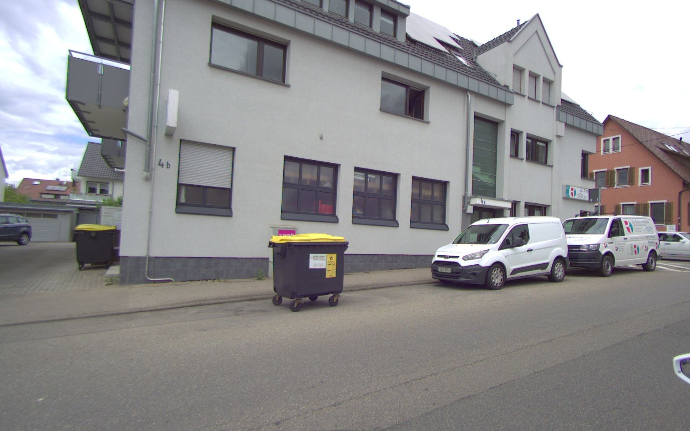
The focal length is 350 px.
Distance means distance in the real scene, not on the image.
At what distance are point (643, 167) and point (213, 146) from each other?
30881 mm

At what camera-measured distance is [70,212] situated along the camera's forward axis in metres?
25.8

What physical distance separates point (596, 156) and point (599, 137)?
1.60 metres

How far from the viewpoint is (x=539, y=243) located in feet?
31.9

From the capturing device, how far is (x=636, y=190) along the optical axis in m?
26.7

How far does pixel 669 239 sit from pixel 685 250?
0.81m

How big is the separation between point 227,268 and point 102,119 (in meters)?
6.57

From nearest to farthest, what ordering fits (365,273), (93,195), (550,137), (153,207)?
(153,207) < (365,273) < (550,137) < (93,195)

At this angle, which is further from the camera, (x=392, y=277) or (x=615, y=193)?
(x=615, y=193)

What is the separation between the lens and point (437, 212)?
13.9m

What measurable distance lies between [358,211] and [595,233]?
7.65 meters

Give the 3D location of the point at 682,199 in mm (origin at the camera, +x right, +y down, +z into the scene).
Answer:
(23570, -1273, 24902)

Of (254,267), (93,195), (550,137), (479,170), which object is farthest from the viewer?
(93,195)

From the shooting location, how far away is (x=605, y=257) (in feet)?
37.4

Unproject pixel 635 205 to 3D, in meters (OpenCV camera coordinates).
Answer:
(21.76, -0.93, 26.72)

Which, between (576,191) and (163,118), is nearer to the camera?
(163,118)

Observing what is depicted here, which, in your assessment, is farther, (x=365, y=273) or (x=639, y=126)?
(x=639, y=126)

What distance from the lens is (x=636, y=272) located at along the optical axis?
1132 centimetres

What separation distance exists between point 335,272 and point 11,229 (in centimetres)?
2249

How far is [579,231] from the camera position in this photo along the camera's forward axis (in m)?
11.7

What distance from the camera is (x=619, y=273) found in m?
11.0

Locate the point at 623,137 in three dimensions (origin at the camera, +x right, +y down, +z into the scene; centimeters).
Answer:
(2162, -610, 2772)

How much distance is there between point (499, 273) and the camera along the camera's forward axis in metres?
8.86
